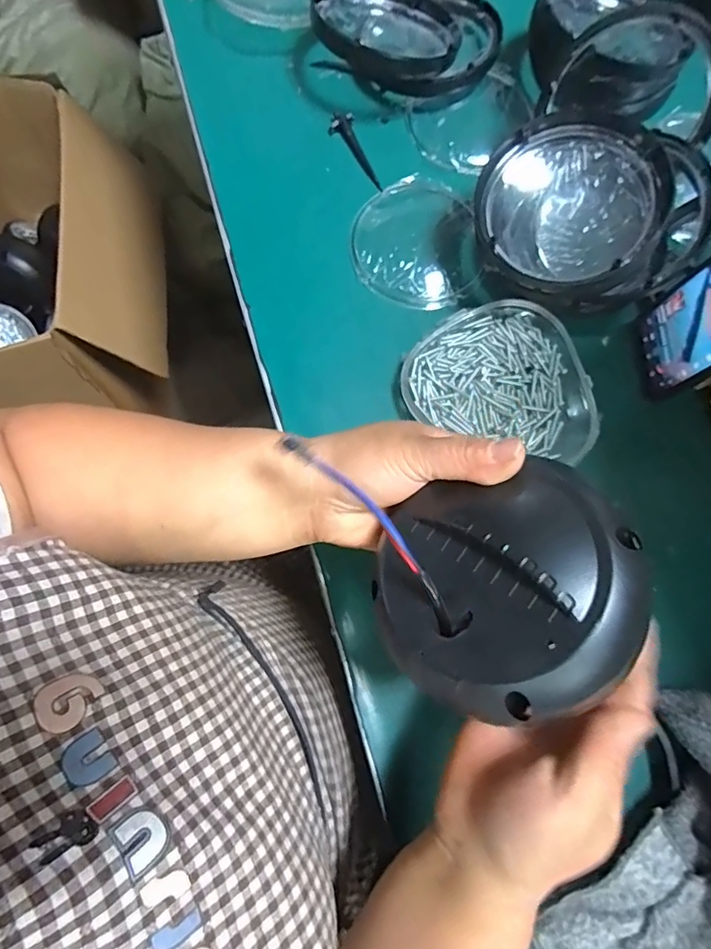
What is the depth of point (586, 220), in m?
0.375
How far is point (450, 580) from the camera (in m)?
0.217
